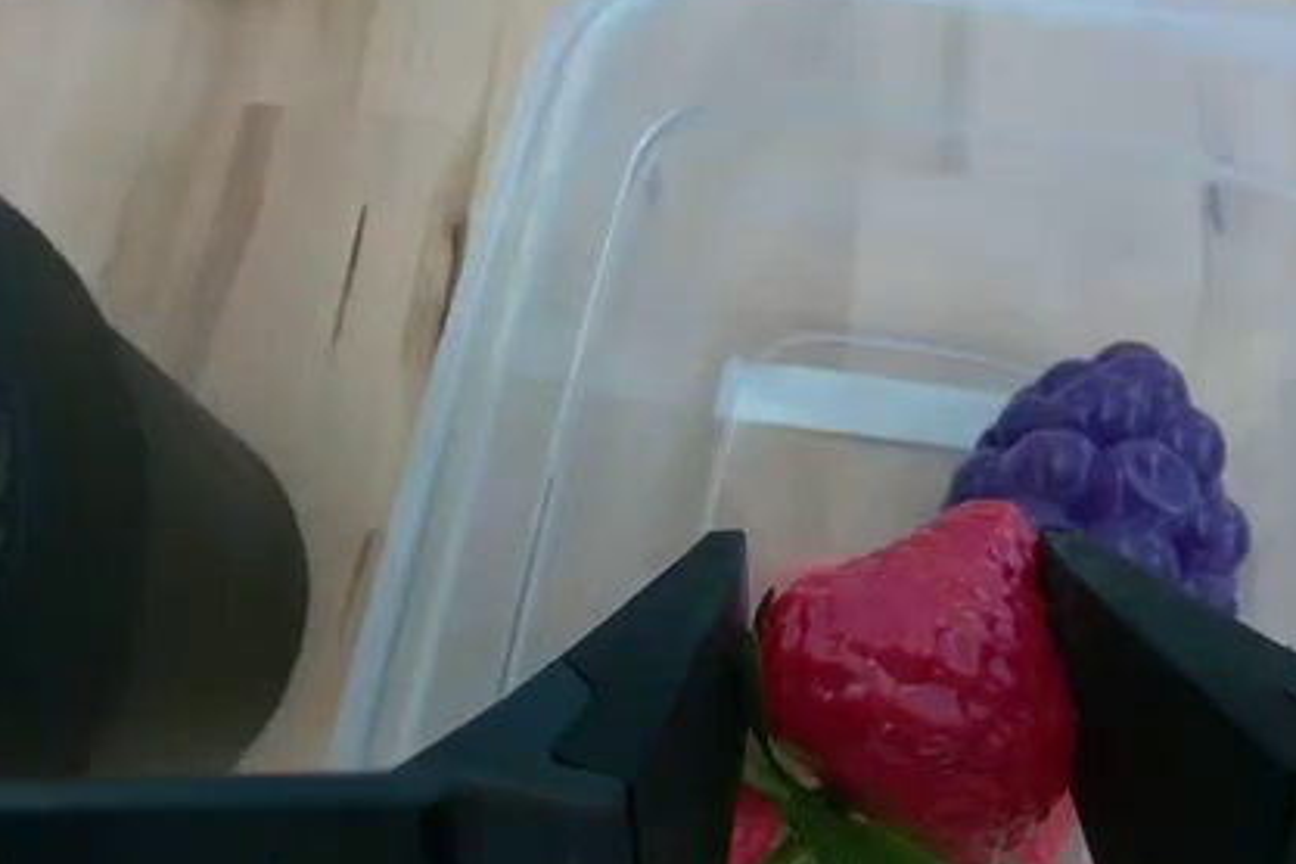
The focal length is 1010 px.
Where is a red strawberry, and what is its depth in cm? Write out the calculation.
Position in the image: (921, 707)
Edge pixels: (886, 549), (951, 859)
Size in the image = sqrt((951 - 886)^2 + (859 - 549)^2) = 317 px
Physical size ≈ 2.8 cm
Depth = focal length * physical size / size in the image = 1010 * 2.8 / 317 = 8.9 cm
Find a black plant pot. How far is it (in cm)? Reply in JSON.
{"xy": [153, 573], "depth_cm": 12.5}
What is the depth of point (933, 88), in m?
0.134
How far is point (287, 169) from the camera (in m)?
0.209
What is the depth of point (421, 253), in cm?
20.5
